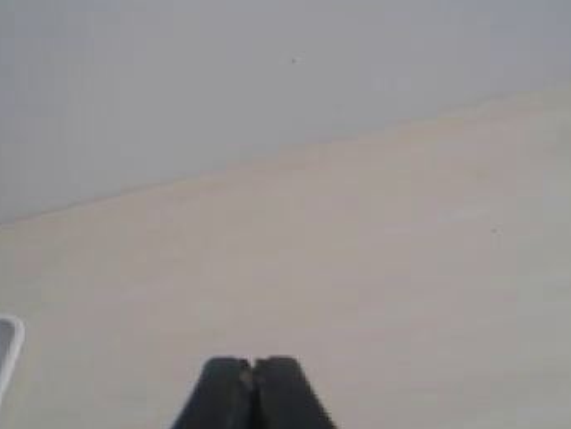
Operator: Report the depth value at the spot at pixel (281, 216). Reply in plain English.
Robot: 60.1 centimeters or so.
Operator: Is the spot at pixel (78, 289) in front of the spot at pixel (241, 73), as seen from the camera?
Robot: yes
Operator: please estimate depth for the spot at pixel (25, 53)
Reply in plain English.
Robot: The depth is 62.8 centimeters.
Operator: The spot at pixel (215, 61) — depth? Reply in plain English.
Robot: Maybe 65.1 centimeters.
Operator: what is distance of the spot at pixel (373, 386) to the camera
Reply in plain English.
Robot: Looks like 41.9 centimeters.
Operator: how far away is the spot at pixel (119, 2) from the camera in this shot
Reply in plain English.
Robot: Close to 61.7 centimeters.
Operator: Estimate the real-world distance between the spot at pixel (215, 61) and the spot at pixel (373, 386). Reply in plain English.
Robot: That's roughly 32.9 centimeters.
